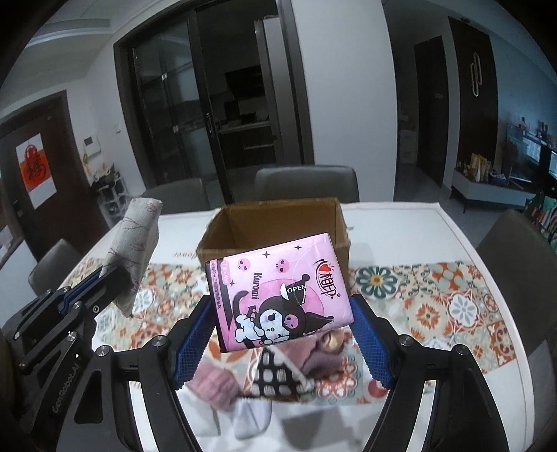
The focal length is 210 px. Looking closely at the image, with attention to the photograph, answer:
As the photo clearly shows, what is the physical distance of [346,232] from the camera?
0.299 metres

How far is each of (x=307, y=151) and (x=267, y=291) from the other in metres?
1.411

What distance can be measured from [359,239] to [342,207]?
0.566 feet

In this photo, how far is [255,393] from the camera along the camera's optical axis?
247 mm

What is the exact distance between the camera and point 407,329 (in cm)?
30.2

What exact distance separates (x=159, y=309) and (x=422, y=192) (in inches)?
108.30

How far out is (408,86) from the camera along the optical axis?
2.259m

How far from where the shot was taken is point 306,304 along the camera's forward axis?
10.1 cm

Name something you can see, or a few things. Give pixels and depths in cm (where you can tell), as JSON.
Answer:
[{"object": "pink Kuromi tissue pack", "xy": [279, 292], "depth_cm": 10.4}, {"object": "box", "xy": [272, 229], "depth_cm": 44.4}, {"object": "mauve plush", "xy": [320, 351]}, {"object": "chair", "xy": [515, 250]}, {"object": "patterned tablecloth", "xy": [435, 299], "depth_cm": 33.1}]

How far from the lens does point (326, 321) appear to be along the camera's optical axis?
0.099 metres

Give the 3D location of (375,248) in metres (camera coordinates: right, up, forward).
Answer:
(0.226, -0.021, 0.481)

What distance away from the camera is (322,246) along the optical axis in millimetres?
113

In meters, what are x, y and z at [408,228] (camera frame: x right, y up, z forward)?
(0.352, 0.031, 0.525)

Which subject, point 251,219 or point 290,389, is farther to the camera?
point 251,219

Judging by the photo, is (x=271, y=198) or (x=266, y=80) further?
(x=266, y=80)

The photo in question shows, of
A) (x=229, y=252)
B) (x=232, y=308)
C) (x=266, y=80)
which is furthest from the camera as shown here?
(x=266, y=80)

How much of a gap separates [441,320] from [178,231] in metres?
0.783

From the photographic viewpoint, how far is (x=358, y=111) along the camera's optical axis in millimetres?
1119
